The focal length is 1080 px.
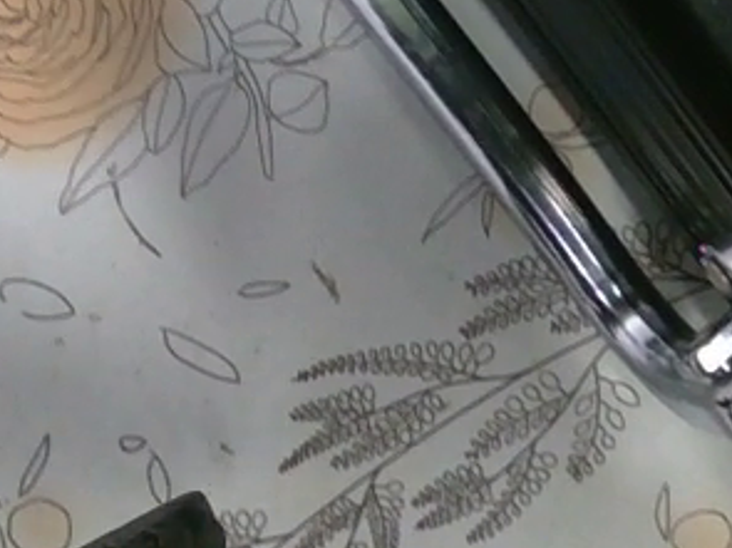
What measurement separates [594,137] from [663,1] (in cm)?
4.5

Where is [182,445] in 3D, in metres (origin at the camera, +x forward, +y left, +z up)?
(0.163, 0.027, -0.026)

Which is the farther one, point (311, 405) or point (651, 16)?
point (311, 405)

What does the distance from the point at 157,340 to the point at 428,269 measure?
41 millimetres

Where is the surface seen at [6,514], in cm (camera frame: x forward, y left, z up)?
(16.5, 5.2, -3.6)

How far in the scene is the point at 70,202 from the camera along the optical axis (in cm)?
16.5

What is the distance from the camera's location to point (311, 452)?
162 mm

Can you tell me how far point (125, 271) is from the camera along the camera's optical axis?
0.16 meters

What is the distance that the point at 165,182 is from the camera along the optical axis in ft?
0.54

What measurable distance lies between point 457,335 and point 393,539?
0.106ft

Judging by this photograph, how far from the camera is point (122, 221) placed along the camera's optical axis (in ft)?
0.54

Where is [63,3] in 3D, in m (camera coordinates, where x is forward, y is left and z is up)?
(0.166, 0.042, 0.038)

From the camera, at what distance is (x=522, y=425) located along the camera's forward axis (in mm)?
159

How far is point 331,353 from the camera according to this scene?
0.16m

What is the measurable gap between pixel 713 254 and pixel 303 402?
0.220 ft

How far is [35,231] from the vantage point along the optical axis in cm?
16.5

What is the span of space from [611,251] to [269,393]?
0.06 m

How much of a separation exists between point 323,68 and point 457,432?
2.24 inches

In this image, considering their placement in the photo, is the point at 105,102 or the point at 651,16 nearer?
the point at 651,16

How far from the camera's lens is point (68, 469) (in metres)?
0.16

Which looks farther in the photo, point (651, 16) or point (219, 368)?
point (219, 368)
